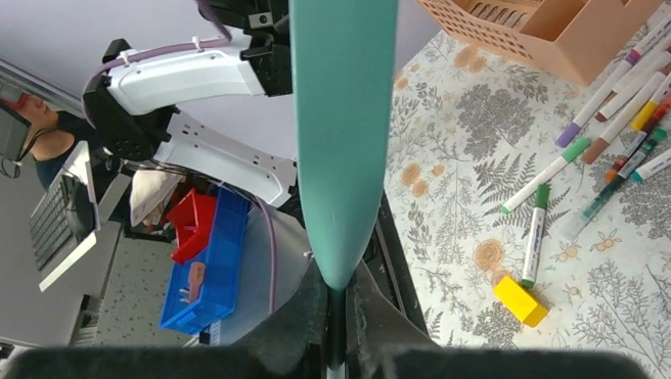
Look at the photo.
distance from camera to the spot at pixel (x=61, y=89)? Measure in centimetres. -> 86.4 cm
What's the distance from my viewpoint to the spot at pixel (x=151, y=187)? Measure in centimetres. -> 107.6 cm
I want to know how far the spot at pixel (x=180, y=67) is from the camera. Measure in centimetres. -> 47.2 cm
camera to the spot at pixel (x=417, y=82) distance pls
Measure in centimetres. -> 81.4 cm
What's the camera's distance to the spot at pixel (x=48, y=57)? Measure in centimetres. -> 82.0 cm
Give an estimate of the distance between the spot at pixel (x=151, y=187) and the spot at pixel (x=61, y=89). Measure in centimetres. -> 29.6 cm
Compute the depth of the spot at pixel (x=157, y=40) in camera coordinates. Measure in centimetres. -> 82.3 cm
